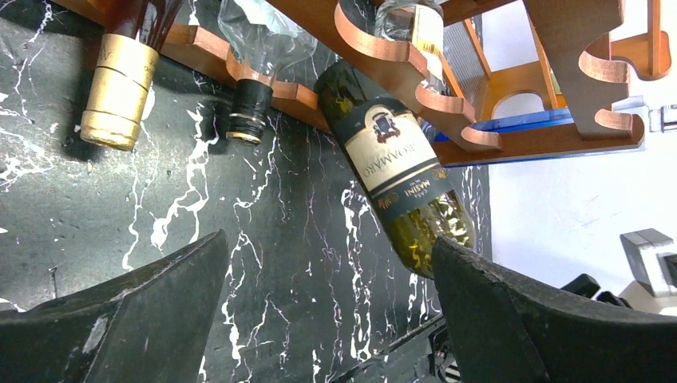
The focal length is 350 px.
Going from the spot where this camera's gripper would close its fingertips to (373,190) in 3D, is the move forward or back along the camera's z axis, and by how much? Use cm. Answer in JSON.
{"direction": "forward", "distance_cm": 14.5}

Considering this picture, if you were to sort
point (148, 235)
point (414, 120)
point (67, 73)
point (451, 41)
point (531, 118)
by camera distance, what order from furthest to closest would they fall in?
point (451, 41)
point (531, 118)
point (414, 120)
point (148, 235)
point (67, 73)

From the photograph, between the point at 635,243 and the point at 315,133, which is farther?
the point at 315,133

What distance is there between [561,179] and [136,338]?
87.0 centimetres

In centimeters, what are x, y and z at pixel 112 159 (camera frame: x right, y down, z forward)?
(-14.8, -2.4, 23.1)

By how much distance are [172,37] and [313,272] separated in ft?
0.820

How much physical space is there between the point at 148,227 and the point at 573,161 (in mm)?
822

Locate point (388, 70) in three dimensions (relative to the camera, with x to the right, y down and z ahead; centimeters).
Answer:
(3.9, -8.7, 24.2)

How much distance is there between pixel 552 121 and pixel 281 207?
1.394ft

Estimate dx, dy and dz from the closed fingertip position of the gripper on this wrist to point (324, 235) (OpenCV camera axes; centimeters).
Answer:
(-0.6, 2.8, 23.4)

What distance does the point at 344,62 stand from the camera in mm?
303

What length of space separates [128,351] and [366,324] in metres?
0.392

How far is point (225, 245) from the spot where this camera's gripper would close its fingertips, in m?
0.044

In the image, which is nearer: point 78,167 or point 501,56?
point 78,167

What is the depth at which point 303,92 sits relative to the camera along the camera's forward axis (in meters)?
0.309

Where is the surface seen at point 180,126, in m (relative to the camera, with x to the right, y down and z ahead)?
(-0.118, -0.053, 0.266)

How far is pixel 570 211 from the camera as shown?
742 millimetres

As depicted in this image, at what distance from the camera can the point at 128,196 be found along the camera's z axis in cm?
23.8

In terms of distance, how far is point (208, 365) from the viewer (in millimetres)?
277

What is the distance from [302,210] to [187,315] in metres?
0.254

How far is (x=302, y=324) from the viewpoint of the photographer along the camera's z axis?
35.5 centimetres

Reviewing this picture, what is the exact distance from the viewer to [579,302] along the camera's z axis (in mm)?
73

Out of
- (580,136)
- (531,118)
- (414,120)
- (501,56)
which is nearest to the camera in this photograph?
(414,120)

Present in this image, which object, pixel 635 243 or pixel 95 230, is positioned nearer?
pixel 95 230

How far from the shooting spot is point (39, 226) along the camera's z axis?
0.201m

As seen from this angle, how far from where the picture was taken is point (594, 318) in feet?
0.182

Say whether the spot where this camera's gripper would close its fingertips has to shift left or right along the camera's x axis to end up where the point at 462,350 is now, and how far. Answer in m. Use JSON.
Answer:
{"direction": "right", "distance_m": 0.044}
